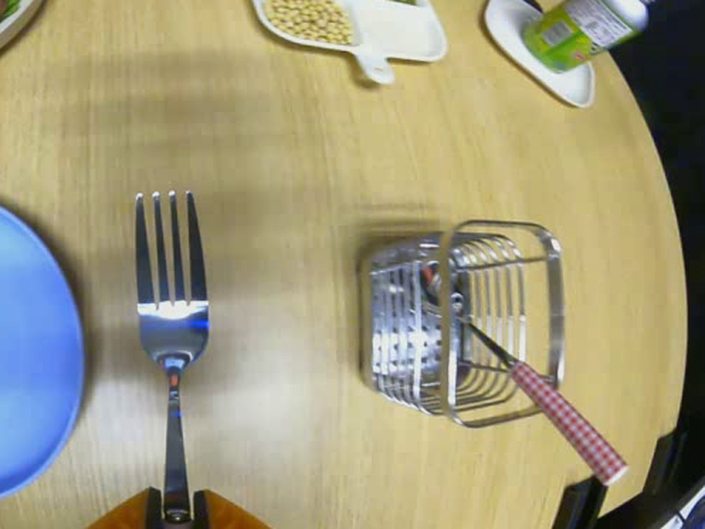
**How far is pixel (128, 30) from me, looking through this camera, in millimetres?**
266 millimetres

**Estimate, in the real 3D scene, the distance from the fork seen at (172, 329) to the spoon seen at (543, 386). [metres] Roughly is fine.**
0.18 metres

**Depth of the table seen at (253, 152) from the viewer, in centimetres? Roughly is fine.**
28 centimetres

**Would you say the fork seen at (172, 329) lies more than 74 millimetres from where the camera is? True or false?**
true

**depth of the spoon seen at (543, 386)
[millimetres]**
217 millimetres

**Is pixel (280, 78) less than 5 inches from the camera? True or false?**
false

